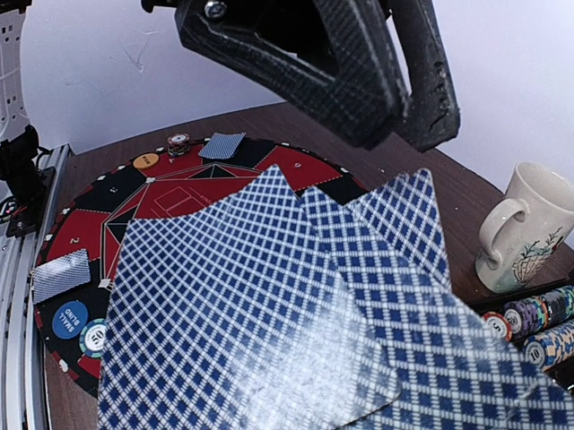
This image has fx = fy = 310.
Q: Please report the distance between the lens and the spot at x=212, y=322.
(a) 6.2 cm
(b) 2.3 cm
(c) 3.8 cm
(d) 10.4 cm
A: (a) 6.2 cm
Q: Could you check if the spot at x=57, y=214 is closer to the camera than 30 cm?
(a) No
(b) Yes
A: (a) No
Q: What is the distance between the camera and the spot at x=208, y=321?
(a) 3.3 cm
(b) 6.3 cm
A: (b) 6.3 cm
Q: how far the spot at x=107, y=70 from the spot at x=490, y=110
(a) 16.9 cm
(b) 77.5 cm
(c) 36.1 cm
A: (b) 77.5 cm
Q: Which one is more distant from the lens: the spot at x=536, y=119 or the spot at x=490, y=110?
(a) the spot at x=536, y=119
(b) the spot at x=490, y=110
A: (b) the spot at x=490, y=110
